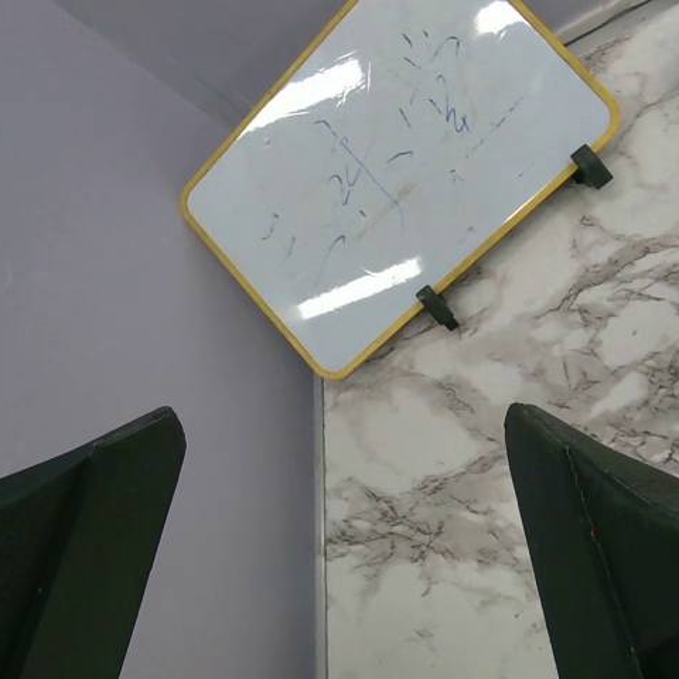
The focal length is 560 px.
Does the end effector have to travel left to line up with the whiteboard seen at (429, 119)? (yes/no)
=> No
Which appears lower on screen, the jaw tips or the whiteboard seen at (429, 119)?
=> The jaw tips
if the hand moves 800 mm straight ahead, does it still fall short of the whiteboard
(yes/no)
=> No
